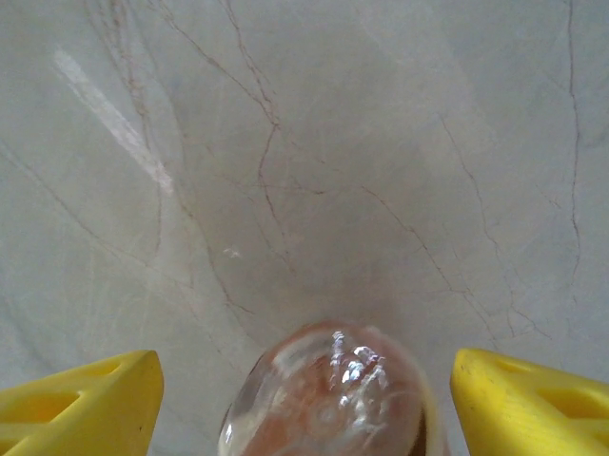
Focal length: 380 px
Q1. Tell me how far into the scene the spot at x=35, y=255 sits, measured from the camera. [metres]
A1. 0.122 metres

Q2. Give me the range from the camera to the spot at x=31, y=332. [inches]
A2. 5.3 inches

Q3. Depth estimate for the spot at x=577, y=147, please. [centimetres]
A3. 10.7 centimetres

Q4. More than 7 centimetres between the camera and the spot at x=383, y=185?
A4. Yes

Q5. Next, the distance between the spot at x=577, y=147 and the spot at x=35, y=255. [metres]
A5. 0.170 metres

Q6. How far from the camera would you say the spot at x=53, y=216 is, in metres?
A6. 0.116 metres

